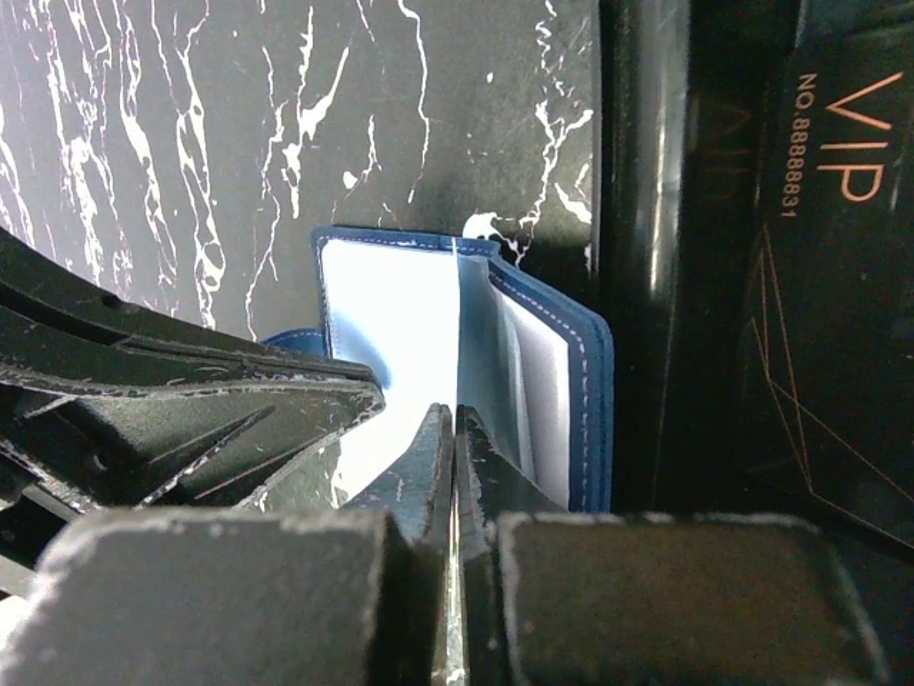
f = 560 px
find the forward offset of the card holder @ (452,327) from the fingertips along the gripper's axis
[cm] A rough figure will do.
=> 3 cm.
